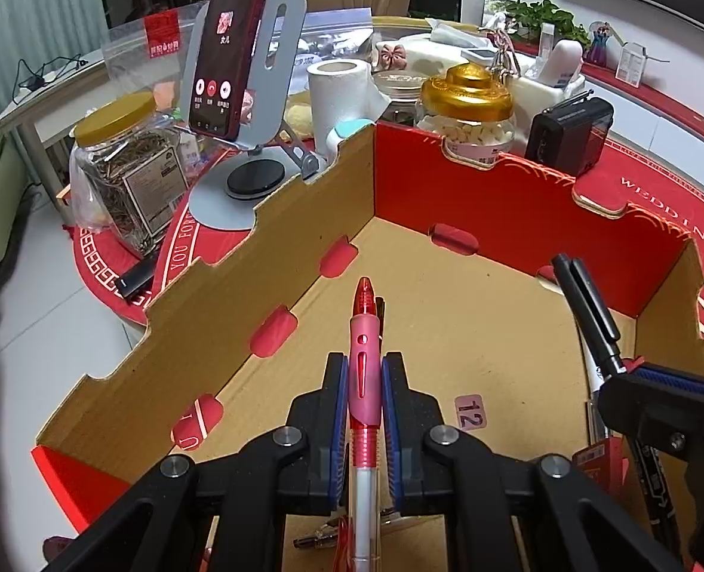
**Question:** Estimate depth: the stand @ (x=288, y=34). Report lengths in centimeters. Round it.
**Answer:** 22

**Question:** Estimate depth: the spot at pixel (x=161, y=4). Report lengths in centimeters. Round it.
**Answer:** 247

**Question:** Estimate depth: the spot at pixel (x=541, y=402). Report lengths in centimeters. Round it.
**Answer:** 19

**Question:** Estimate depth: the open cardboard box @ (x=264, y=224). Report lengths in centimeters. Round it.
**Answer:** 20

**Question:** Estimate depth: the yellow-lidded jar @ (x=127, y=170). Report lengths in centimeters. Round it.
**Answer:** 33

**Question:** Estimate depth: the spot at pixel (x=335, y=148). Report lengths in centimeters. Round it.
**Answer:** 32

